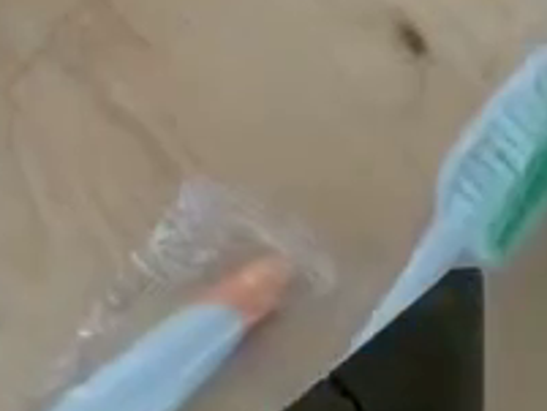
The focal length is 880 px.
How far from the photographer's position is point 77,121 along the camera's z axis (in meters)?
0.161

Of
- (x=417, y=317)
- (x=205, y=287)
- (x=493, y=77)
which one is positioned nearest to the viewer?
(x=417, y=317)

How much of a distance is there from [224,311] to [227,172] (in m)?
0.023

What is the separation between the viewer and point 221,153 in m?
0.150

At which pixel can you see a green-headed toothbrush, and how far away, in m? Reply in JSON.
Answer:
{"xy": [496, 189], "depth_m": 0.127}

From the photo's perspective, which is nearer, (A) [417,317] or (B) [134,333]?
(A) [417,317]

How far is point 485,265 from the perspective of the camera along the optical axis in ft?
0.436

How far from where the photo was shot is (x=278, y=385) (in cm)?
15.1

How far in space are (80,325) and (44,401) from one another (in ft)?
0.052

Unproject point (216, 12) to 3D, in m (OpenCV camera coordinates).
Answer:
(-0.009, -0.032, 0.148)

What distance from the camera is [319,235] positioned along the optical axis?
0.474 feet

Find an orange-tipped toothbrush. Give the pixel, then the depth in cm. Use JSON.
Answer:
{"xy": [156, 368], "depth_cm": 15.8}

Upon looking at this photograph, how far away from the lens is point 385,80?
0.137 m

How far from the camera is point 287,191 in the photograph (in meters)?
0.146

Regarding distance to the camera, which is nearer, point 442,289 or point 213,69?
point 442,289

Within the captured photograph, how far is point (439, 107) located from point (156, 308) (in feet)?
0.197

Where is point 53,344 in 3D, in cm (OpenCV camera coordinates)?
(-3.7, 2.4, 16.8)

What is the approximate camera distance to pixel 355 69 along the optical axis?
0.139 m

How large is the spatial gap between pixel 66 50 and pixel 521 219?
0.272ft
